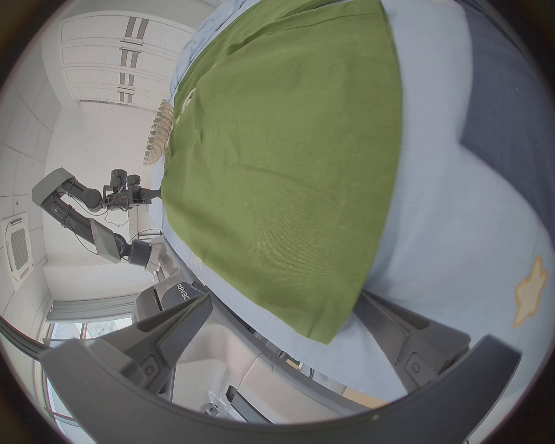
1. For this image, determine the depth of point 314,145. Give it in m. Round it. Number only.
0.09
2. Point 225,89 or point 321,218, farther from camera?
point 225,89
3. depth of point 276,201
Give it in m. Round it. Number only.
0.11
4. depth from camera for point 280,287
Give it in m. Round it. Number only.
0.10
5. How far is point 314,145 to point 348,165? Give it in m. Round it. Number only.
0.03
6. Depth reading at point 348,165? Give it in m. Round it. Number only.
0.07
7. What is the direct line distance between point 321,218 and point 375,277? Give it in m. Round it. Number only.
0.04
